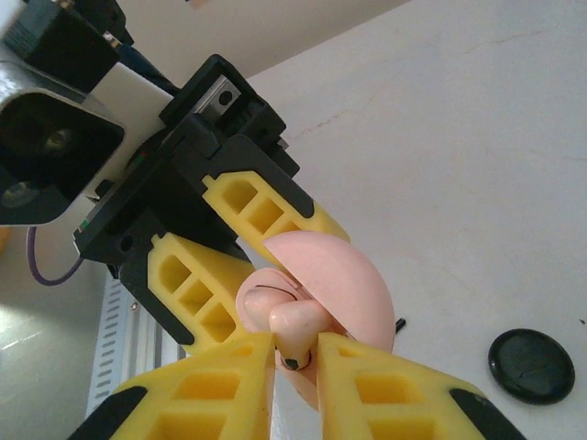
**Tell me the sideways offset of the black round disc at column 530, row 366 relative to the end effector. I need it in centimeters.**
15.8cm to the right, roughly.

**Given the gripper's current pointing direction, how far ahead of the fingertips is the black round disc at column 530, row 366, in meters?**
0.103m ahead.

